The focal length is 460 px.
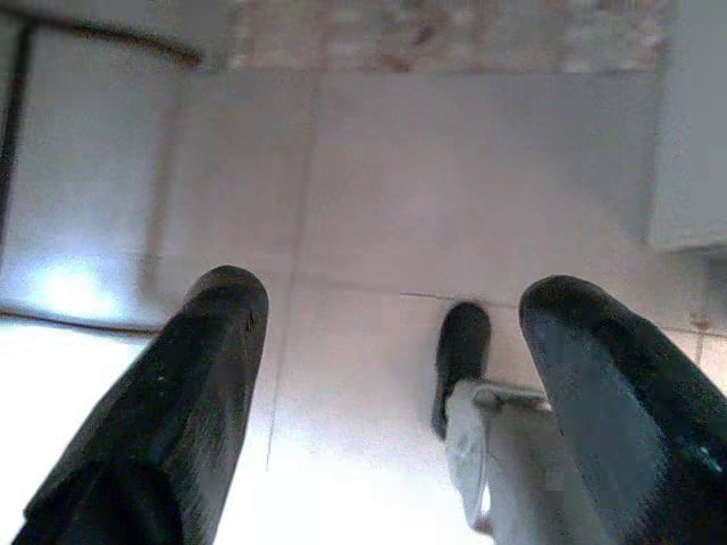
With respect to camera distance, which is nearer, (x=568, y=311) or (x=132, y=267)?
(x=568, y=311)

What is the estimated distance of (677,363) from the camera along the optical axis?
0.066 metres

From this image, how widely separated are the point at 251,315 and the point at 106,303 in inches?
29.21

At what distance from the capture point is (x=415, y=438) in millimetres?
667

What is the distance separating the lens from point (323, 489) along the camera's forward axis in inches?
26.95

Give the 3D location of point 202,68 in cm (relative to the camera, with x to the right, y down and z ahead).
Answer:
(-25.7, -31.4, 71.3)

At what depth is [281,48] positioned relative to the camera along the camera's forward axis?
70.3 cm

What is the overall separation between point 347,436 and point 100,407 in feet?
2.167

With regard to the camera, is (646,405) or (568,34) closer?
(646,405)

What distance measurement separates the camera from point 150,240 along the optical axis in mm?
715

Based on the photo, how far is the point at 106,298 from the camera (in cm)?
72.1

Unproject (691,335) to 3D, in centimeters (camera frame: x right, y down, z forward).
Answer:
(45.4, 9.3, 63.8)

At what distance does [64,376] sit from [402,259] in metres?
0.574

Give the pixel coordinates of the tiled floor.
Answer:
(456,183)

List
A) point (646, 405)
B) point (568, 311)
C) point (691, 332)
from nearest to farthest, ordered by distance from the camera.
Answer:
1. point (646, 405)
2. point (568, 311)
3. point (691, 332)

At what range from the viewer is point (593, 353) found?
0.243ft

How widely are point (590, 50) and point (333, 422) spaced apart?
665 millimetres

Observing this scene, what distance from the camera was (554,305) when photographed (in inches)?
3.62
